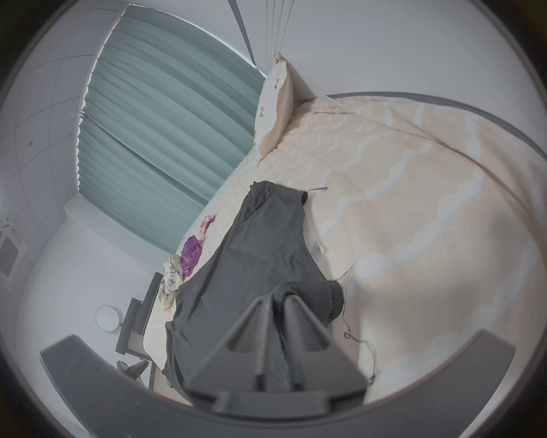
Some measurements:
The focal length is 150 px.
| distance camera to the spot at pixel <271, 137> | 0.541m |
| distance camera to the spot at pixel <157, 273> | 2.255m |
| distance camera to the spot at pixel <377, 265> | 0.099m |
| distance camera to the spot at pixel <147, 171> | 1.468m |
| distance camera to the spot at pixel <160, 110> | 1.085m |
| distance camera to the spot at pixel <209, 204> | 1.253m |
